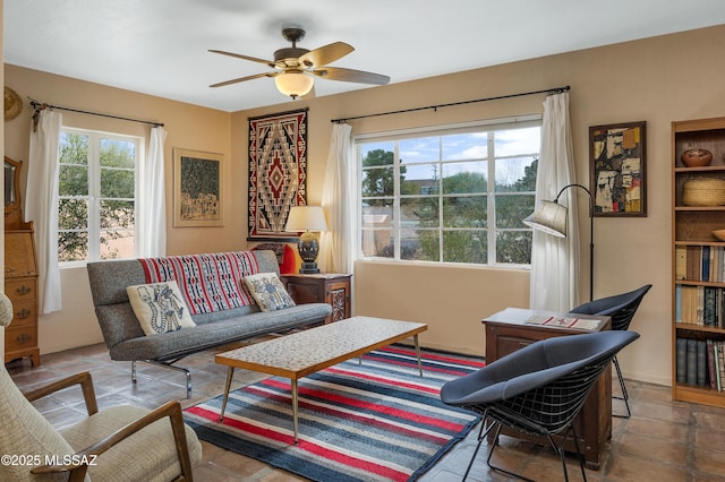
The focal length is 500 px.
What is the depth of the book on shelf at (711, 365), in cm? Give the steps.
Opposite edges: (710, 340), (714, 389)
Actual size ≈ 32.5 cm
Size in pixels = √((714 - 710)² + (389 - 340)²) = 49 px
Distance = focal length · actual size / size in pixels = 500 · 32.5 / 49 = 331.6 cm
